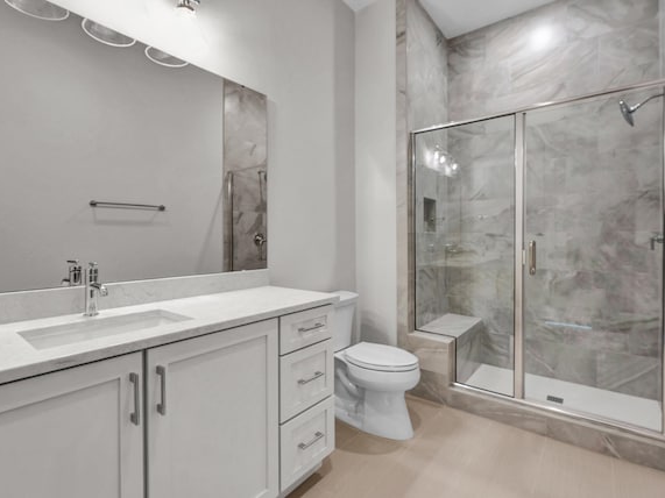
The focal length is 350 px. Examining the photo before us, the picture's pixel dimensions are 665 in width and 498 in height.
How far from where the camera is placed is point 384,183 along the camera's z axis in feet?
8.80

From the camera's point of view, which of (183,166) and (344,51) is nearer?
(183,166)

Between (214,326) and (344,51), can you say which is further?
(344,51)

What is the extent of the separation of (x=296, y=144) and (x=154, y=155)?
0.95m

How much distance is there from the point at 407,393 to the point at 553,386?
1.05 metres

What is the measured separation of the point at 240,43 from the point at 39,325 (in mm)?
1648

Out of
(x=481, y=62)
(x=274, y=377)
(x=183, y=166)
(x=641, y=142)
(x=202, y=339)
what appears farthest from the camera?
(x=481, y=62)

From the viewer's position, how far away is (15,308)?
119 cm

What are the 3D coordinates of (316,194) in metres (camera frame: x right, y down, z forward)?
(-0.11, -0.38, 2.44)

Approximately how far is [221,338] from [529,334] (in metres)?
2.36

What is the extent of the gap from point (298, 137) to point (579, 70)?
2.25m

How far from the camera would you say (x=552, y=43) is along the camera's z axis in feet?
9.19

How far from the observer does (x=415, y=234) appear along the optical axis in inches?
105

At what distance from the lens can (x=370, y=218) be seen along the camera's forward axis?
277 centimetres

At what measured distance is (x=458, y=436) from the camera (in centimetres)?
202

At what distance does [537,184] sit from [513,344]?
1144 mm

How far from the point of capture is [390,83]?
261 cm

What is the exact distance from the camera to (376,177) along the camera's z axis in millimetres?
2726

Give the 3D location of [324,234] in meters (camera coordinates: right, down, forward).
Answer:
(-0.06, -0.10, 2.51)

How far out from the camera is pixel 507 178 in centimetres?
252

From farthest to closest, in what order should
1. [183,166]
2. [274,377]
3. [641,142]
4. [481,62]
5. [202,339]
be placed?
1. [481,62]
2. [641,142]
3. [183,166]
4. [274,377]
5. [202,339]

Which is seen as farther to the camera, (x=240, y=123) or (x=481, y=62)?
(x=481, y=62)

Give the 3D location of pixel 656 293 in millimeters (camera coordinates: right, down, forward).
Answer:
(1995, 276, 2182)
